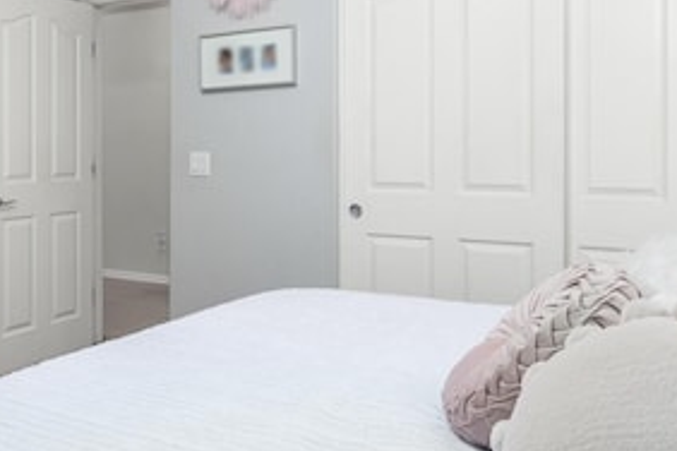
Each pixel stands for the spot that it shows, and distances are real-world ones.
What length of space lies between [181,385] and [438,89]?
74.9 inches

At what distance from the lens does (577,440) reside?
71 centimetres

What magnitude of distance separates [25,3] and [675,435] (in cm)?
363

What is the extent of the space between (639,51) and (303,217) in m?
1.48

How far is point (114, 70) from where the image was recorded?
608 cm

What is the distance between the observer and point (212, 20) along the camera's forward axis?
3.21 m

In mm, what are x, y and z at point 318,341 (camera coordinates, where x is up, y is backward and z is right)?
(-241, -1558, -50)

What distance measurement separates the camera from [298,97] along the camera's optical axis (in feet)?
10.1

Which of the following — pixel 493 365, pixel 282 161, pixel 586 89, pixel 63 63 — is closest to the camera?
pixel 493 365

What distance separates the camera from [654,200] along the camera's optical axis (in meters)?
2.58

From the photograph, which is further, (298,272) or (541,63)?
(298,272)

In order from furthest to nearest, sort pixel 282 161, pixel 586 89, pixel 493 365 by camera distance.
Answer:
pixel 282 161 → pixel 586 89 → pixel 493 365

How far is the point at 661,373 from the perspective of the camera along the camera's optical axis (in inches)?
27.9

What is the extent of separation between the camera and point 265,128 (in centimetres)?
317

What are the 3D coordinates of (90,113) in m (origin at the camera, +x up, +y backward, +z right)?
(0.65, -3.93, -1.45)

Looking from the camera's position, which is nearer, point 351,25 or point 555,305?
point 555,305

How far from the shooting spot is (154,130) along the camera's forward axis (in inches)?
236

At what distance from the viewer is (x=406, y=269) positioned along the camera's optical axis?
2.97m

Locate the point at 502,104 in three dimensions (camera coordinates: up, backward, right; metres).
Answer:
(0.48, -2.74, 0.63)

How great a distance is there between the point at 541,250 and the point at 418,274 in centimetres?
49

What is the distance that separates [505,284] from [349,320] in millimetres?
1237

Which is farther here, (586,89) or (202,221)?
(202,221)

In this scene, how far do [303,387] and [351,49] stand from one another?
1.98m
